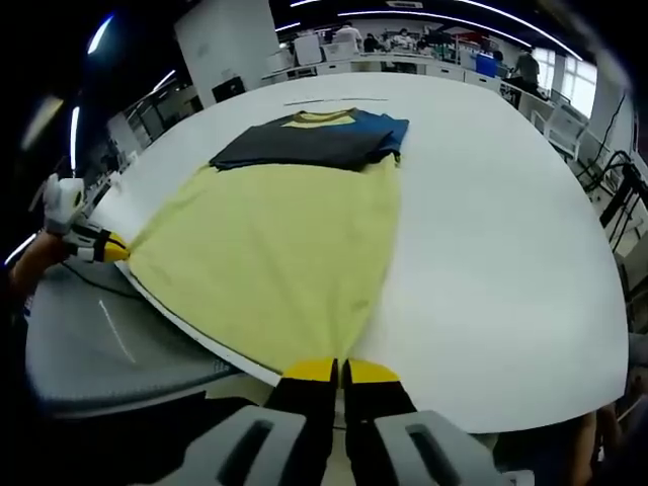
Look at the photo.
[request] From this vantage point, how far off is the spot at pixel [176, 137]? Report lengths in centimeters. Use a full sentence.
[reply] In camera coordinates, the spot at pixel [176, 137] has a depth of 70 cm.
[request] So how far away from us is the spot at pixel [301, 114] in this picture? Report lengths in centimeters. Use a full sentence.
[reply] The spot at pixel [301, 114] lies at roughly 35 cm from the camera.
[request] Can you tell me which is farther away, the spot at pixel [429, 271] or the spot at pixel [339, 160]? Use a full sentence.
[reply] Comparing the spot at pixel [429, 271] with the spot at pixel [339, 160], the object at greater depth is the spot at pixel [339, 160].
[request] Report the depth value at the spot at pixel [473, 380]. Report lengths in centimeters. Use a full sentence.
[reply] Along the camera's viewing axis, the spot at pixel [473, 380] is 10 cm out.
[request] Let me know the depth of the spot at pixel [169, 262]. Report lengths in centimeters. Use a full sentence.
[reply] The camera's distance to the spot at pixel [169, 262] comes out to 18 cm.
[request] Say whether the spot at pixel [275, 262] is located less than 20 cm from the camera that shot this.
[reply] yes
